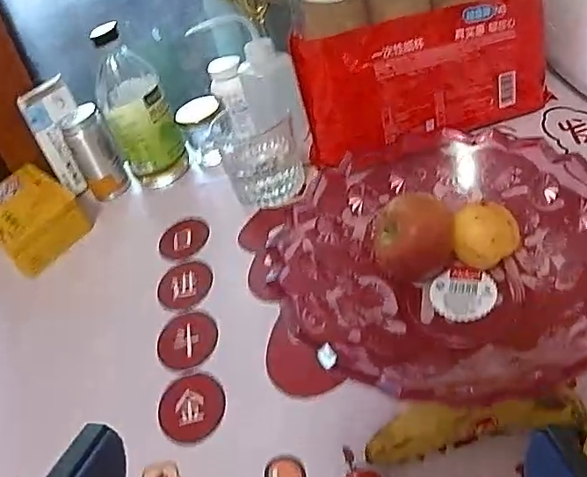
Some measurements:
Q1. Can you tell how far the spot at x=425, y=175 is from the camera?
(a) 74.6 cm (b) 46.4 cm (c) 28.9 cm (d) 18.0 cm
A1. (b)

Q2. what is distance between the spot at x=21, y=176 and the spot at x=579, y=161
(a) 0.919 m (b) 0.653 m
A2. (b)

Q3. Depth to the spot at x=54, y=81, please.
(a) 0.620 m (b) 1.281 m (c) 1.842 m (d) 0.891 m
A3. (a)

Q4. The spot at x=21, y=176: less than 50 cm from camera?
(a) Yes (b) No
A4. (b)

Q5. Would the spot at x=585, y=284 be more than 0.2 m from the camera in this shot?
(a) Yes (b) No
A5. (a)

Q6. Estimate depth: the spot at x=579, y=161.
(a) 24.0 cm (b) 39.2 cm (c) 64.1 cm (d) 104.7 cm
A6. (b)

